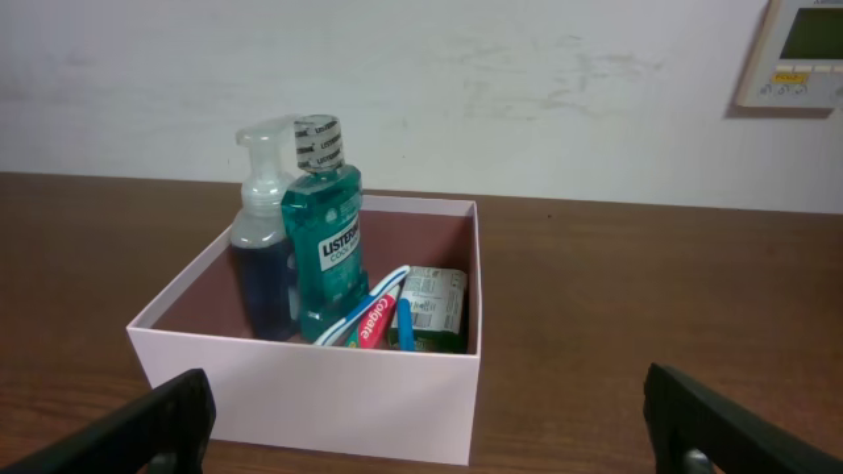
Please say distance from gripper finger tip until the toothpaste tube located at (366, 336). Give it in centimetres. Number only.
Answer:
24.6
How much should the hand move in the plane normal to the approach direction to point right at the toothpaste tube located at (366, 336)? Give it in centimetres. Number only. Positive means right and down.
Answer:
(-4.1, 13.9)
